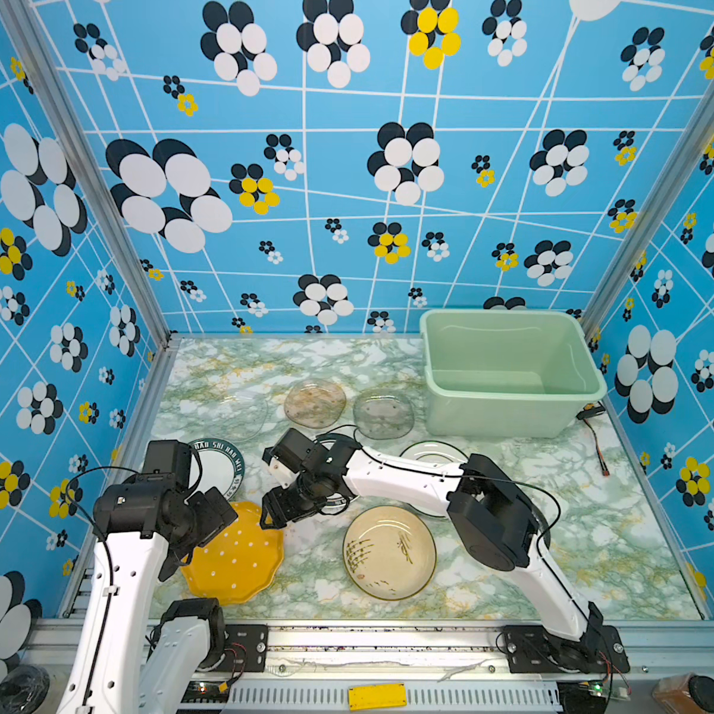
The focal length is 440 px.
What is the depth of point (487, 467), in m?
0.559
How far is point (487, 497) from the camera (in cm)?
60.3
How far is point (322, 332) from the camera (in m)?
1.271
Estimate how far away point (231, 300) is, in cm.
118.4
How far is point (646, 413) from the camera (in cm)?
100.3
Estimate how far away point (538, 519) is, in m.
0.885
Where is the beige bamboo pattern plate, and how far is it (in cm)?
(390, 552), 85.5 cm
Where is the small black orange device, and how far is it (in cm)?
(589, 410), 105.4 cm
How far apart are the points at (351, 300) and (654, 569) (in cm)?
88.3
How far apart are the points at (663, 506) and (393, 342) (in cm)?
72.4
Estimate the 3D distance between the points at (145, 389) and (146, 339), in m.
0.139
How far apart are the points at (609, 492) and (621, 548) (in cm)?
12.4
